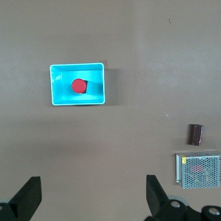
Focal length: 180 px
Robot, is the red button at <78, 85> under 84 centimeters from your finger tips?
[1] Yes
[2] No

[1] Yes

